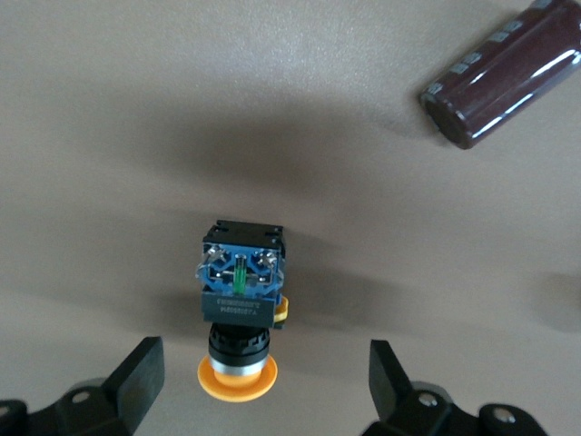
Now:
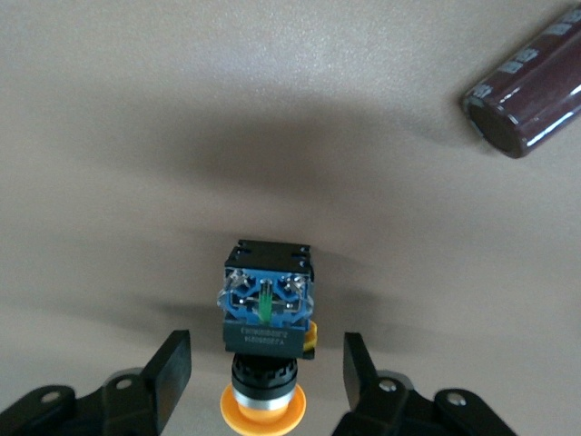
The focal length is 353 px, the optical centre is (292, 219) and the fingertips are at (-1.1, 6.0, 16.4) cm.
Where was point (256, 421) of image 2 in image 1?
[230, 386]
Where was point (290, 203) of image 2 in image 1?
[266, 187]
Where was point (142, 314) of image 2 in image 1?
[131, 299]
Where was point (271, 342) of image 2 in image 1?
[245, 312]
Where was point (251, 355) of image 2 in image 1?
[227, 325]
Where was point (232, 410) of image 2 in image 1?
[209, 377]
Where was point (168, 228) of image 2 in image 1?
[153, 211]
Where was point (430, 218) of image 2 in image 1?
[393, 203]
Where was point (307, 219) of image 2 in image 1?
[281, 203]
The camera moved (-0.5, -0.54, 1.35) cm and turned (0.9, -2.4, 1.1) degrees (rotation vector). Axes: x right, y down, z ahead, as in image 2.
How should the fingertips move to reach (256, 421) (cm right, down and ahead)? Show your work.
In image 1: (230, 386)
Lens distortion: small
With the camera's turn undone = (230, 386) rotated by (-0.9, 2.4, -1.1) degrees = (248, 393)
Disparity in y = 393 - 421 = -28 px
Pixels from centre = 393 - 219 = 174 px
Depth = (focal length · move down - pixels from centre · move ahead) / disparity = (353 · (-0.54) - 174 · 1.35) / (-28) = (-190.62 - 234.9) / (-28) = -425.52 / (-28) = 15.2 cm
Right of the camera = (x - centre x) · depth / focal length = (256 - 292) · 15.2 / 353 = -1.6 cm
Down from the camera = (y - centre y) · depth / focal length = (421 - 219) · 15.2 / 353 = 8.7 cm
From the fingertips = (right, down, depth) - fingertips = (-1.6, 8.7, 15.2) - (-1.1, 6.0, 16.4) = (-0.5, 2.7, -1.2) cm
Between the fingers? no
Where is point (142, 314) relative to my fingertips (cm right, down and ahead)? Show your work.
In image 1: (131, 299)
Lens distortion: small
With the camera's turn undone = (131, 299) rotated by (-0.9, 2.4, -1.1) degrees = (150, 306)
Disparity in x = 150 - 142 = 8 px, too small to triangulate
Depth by eye ≈ 16.9 cm
Right of the camera = (x - centre x) · depth / focal length = (142 - 292) · 16.9 / 353 = -7.2 cm
Down from the camera = (y - centre y) · depth / focal length = (314 - 219) · 16.9 / 353 = 4.5 cm
From the fingertips = (right, down, depth) - fingertips = (-7.2, 4.5, 16.9) - (-1.1, 6.0, 16.4) = (-6.1, -1.5, 0.5) cm
Between the fingers? no
